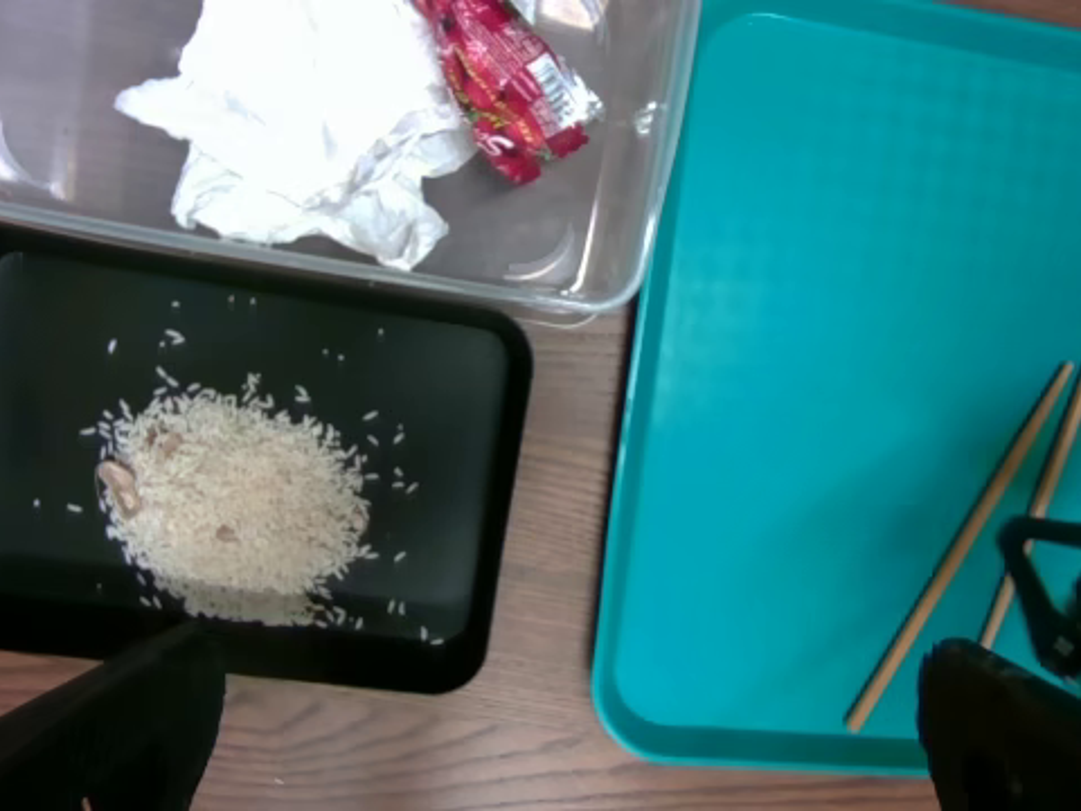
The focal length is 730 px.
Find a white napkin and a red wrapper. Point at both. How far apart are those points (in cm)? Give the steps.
White napkin: pixel (309, 102), depth ≈ 33.0 cm
Red wrapper: pixel (530, 102), depth ≈ 34.1 cm
Difference in the image plane ≈ 10.0 cm
Depth difference = 34.1 - 33.0 = 1.1 cm
Straight-line distance = sqrt(difference in the image plane^2 + depth difference^2) = sqrt(10.0^2 + 1.1^2) = 10.1 cm
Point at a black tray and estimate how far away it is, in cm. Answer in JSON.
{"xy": [3, 573], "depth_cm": 36.0}
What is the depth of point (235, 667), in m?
0.36
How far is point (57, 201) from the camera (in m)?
0.34
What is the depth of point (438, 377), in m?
0.37
